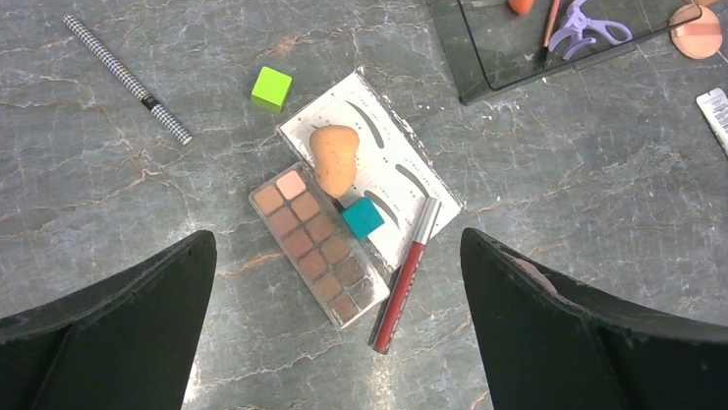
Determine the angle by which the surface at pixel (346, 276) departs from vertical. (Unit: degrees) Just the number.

86

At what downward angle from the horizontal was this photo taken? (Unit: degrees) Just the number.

75

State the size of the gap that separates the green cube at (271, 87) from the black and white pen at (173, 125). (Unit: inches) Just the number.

2.1

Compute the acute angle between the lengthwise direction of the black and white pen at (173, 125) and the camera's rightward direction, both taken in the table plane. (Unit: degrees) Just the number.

44

